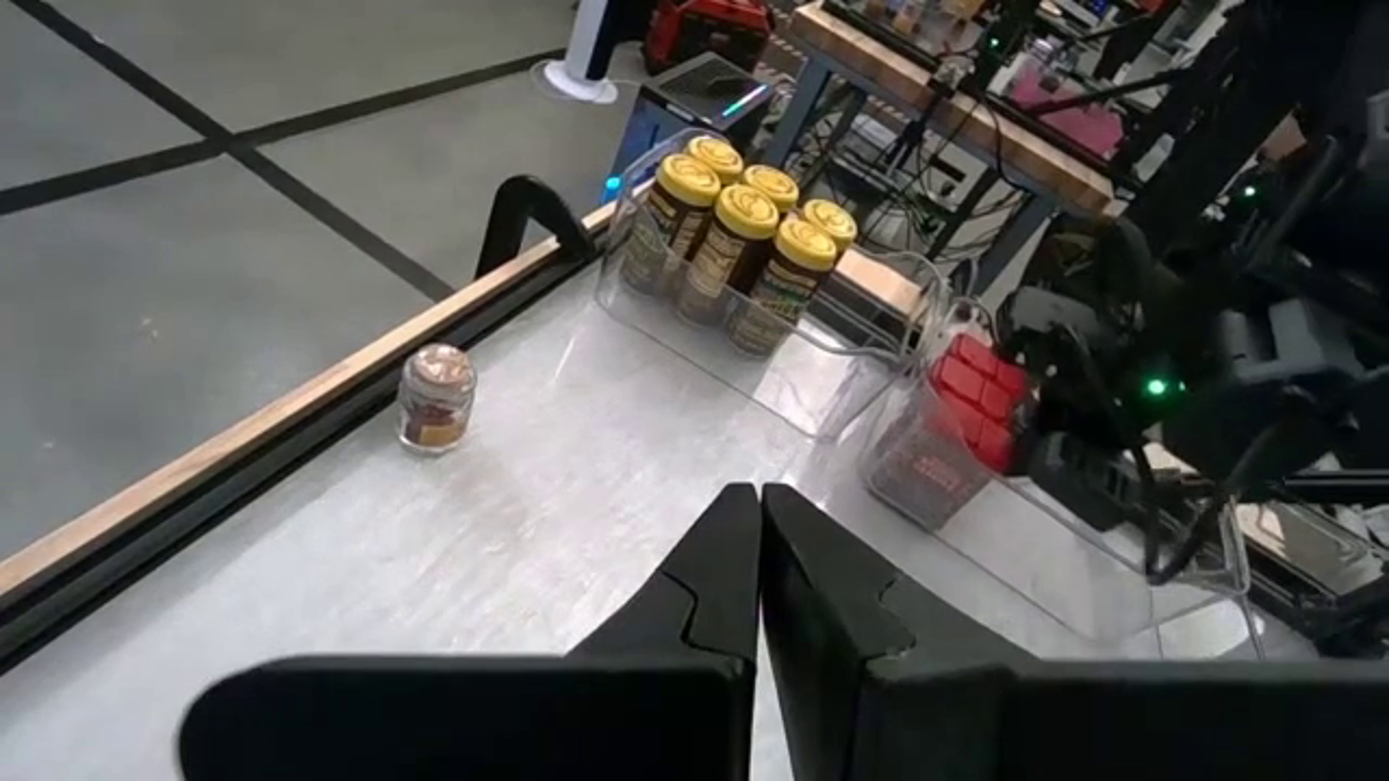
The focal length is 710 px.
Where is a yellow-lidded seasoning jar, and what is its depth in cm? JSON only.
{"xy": [734, 246], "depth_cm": 53.4}
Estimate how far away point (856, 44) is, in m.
1.52
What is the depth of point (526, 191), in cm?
57.5
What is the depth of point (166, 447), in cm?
122.8
